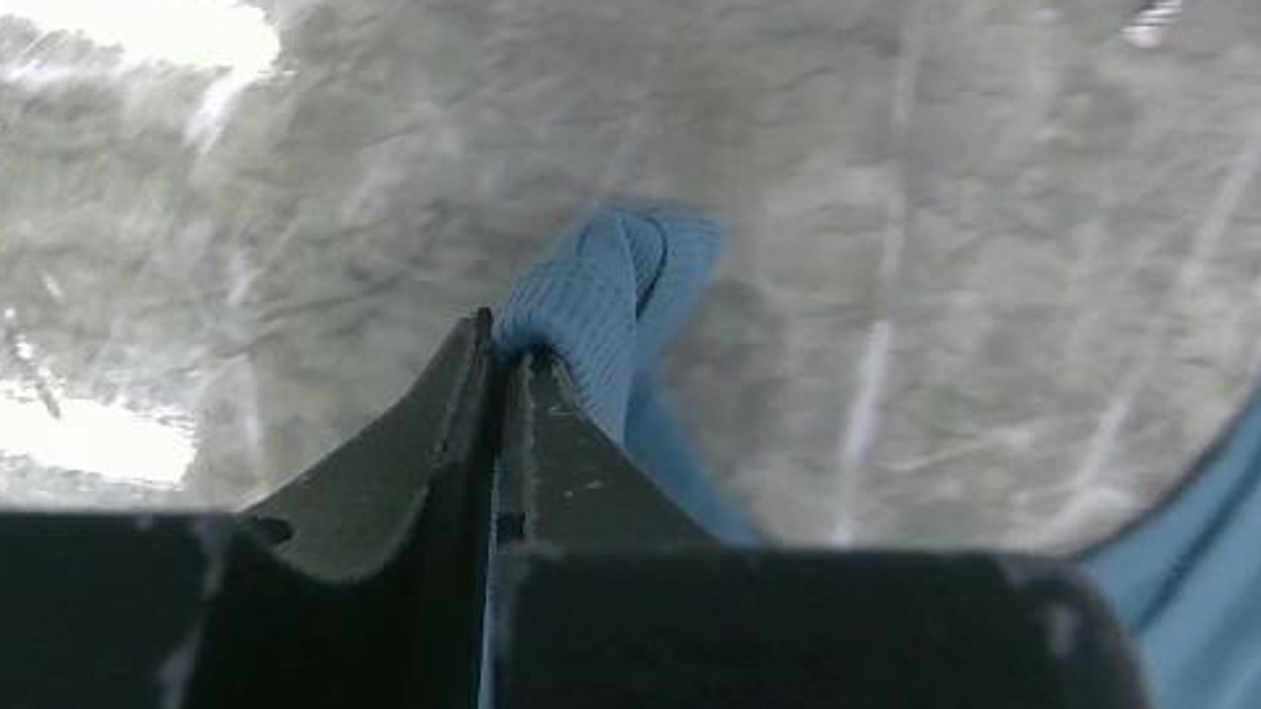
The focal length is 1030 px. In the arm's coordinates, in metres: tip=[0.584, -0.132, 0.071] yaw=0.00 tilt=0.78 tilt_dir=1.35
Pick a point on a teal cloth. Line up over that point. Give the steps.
Teal cloth: at (1249, 586)
Spot straight below the gripper: (462, 285)
Gap right in the image ~ 0.185 m
Gap up in the image ~ -0.076 m
Image right, in the arm's axes = (cos(yaw), sin(yaw)) = (cos(0.00), sin(0.00)) = (1.000, 0.000)
Image up, in the arm's axes = (-sin(yaw), cos(yaw)) = (0.000, 1.000)
Move = gap right * image right + gap up * image up = 0.185 * (1.000, 0.000) + (-0.076) * (0.000, 1.000) = (0.185, -0.076) m
Target = tip + move = (0.584, -0.132) + (0.185, -0.076) = (0.769, -0.208) m
Length of the move = sqrt(0.185**2 + (-0.076)**2) = 0.200 m
Lined up before moving (within 0.02 m)? 0.200 >= 0.02, so no
